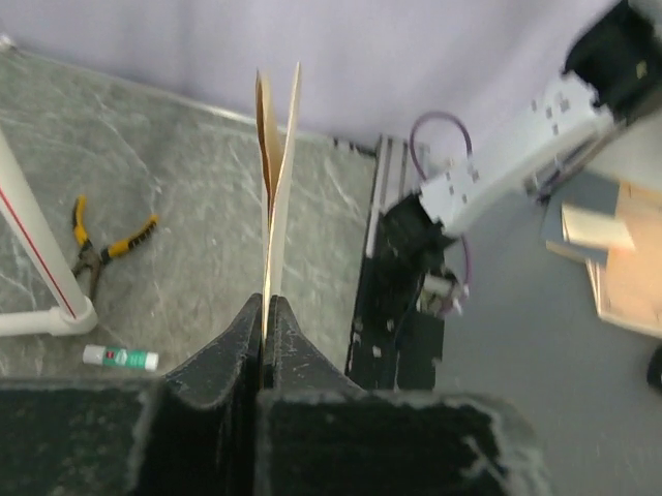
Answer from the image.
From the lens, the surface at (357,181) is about seven hundred sixty millimetres away.
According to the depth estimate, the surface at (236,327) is one hundred nine millimetres from the camera.
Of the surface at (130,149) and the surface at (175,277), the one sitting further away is the surface at (130,149).
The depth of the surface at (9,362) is four hundred sixty-five millimetres.
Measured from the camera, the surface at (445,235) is five hundred thirty-five millimetres away.
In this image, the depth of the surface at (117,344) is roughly five hundred eight millimetres.
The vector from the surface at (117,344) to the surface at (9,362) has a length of one hundred fifteen millimetres.
